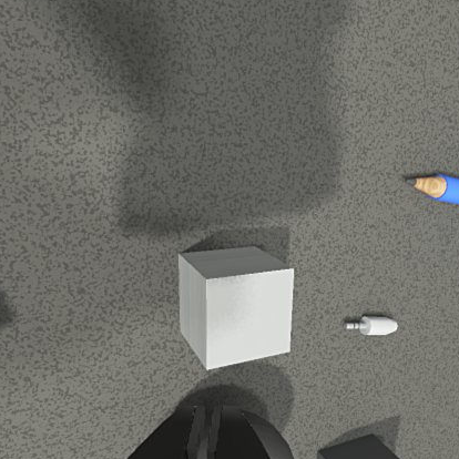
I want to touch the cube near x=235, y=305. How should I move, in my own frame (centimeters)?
0.3 centimetres right; 0.2 centimetres up; 7.1 centimetres forward
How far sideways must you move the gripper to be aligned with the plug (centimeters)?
8.0 centimetres right
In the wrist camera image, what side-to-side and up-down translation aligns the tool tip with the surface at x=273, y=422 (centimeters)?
2.1 centimetres right; 8.9 centimetres down
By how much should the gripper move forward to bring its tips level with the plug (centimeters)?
14.1 centimetres
